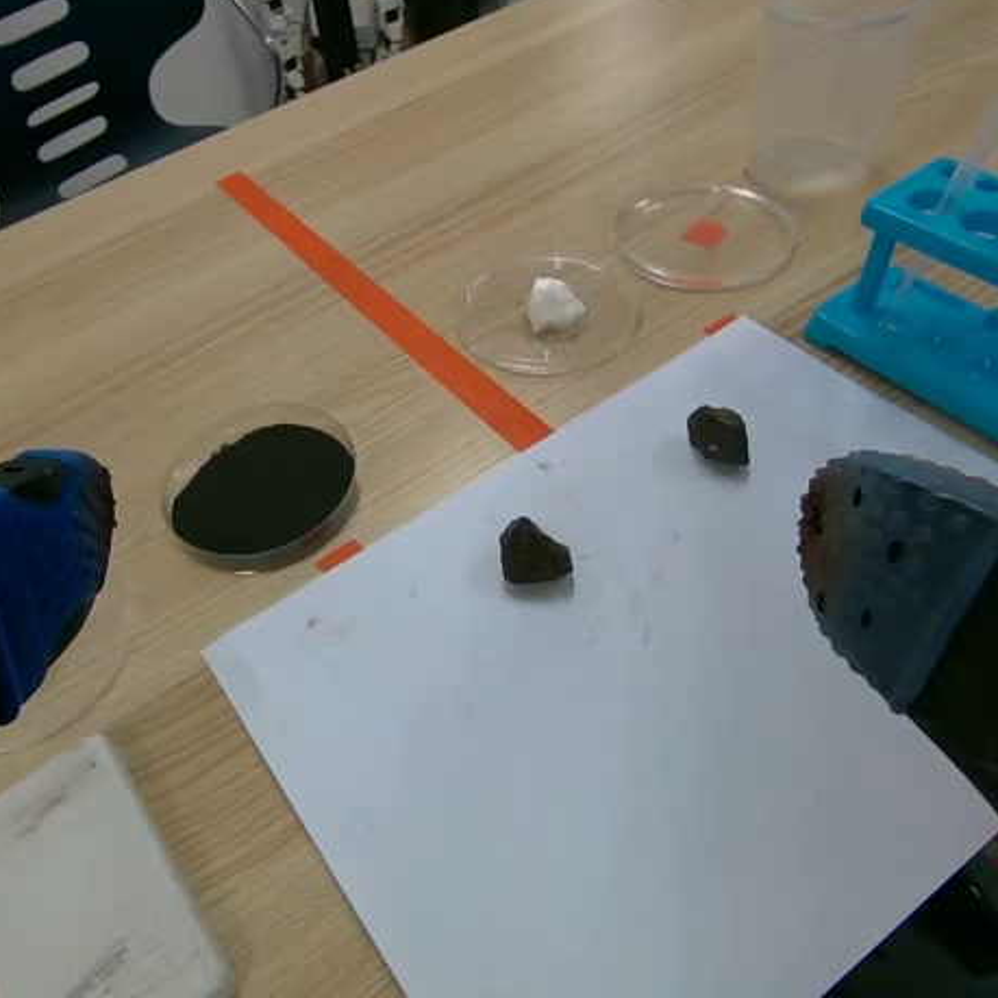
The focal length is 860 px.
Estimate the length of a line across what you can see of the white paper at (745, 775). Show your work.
Real size ~ 21.3 cm
Edge pixels: (543, 445), (857, 959)
Apparent size = sqrt((857 - 543)**2 + (959 - 445)**2) = 602 px
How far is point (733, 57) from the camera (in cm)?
58.1
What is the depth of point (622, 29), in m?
0.63
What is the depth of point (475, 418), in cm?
39.2
